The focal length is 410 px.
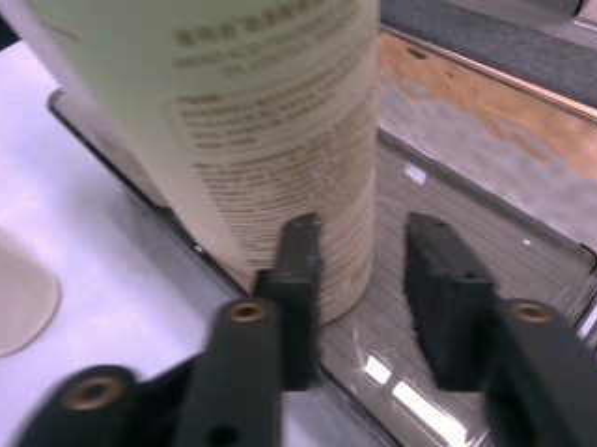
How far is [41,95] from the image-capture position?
1.158 ft

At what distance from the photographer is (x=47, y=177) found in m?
0.300

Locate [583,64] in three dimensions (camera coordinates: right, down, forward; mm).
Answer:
(868, -488, 1168)

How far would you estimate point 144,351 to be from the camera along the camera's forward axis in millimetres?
219

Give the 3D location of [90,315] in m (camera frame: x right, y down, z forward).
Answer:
(-0.116, 0.052, 0.235)

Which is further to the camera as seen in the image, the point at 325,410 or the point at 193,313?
the point at 193,313

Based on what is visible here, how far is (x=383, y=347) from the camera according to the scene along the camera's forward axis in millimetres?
198

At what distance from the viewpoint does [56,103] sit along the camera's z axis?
8.62 inches

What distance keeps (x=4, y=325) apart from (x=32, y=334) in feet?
0.057

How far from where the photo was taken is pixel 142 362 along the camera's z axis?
0.216 meters

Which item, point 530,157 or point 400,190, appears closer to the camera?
point 530,157

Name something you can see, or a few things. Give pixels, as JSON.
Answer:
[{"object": "green bottle", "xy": [241, 121]}]

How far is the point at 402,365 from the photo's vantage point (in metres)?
0.192

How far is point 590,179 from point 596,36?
4.741ft

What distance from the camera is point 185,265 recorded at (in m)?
0.242

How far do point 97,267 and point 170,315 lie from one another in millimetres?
61

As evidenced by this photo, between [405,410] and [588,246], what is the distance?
5.11 inches

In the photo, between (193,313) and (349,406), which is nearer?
(349,406)
